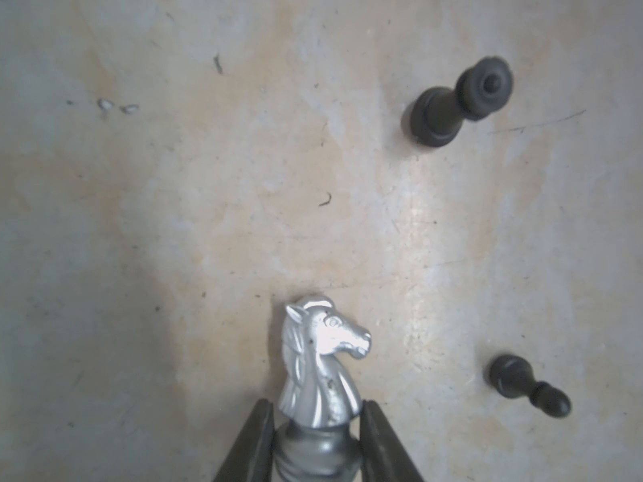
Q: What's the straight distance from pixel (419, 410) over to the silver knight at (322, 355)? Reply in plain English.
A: Around 5.2 cm, point to point.
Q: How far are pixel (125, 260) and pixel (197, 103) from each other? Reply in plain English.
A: About 5.3 cm apart.
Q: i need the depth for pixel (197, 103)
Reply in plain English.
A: Its depth is about 8.4 cm.
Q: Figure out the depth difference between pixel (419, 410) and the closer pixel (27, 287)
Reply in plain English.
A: That's about 2.4 cm.
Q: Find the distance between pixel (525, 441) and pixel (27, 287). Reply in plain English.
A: Straight line: 19.1 cm.
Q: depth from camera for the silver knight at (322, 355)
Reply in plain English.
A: Roughly 8.1 cm.
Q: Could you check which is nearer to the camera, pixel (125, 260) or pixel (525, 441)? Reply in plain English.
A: The nearer one is pixel (125, 260).
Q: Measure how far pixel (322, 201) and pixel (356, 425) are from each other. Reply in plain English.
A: My estimate is 7.5 cm.
